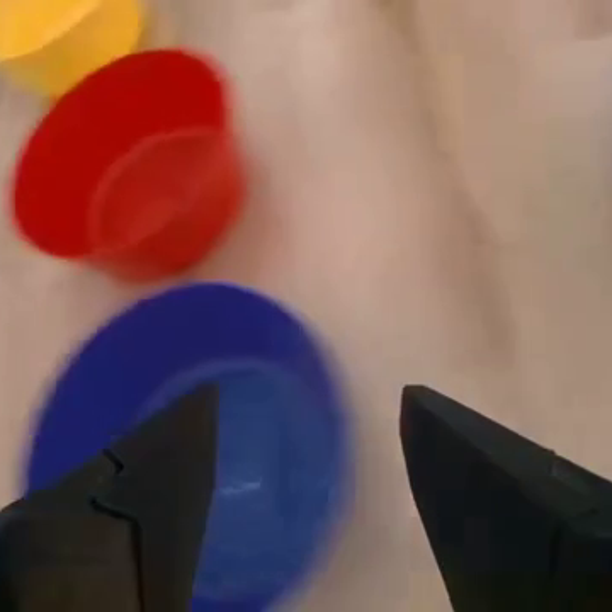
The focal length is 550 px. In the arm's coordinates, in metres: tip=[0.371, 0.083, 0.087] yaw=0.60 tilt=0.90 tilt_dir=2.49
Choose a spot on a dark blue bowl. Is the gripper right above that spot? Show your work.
Dark blue bowl: pixel (277, 425)
Spot straight below the gripper: (404, 486)
Offset right in the picture: about -0.045 m
Offset up in the picture: about 0.025 m
Picture right, in the arm's axes = (cos(yaw), sin(yaw)) = (cos(0.60), sin(0.60)) = (0.825, 0.565)
Picture up, in the arm's axes = (-sin(yaw), cos(yaw)) = (-0.565, 0.825)
Move = offset right * picture right + offset up * picture up = -0.045 * (0.825, 0.565) + 0.025 * (-0.565, 0.825) = (-0.051, -0.005) m
Goal = tip + move = (0.371, 0.083) + (-0.051, -0.005) = (0.320, 0.078) m
Length of the move = sqrt((-0.051)^2 + (-0.005)^2) = 0.051 m
Lined up (within 0.02 m)? 0.051 >= 0.02, so no
